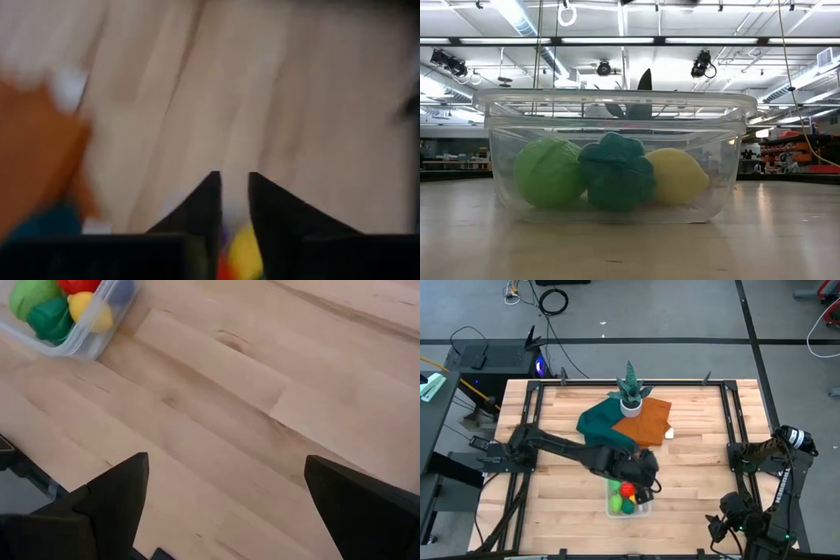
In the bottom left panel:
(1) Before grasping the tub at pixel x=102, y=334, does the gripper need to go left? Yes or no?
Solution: yes
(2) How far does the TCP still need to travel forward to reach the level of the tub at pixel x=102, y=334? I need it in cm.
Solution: 21.6 cm
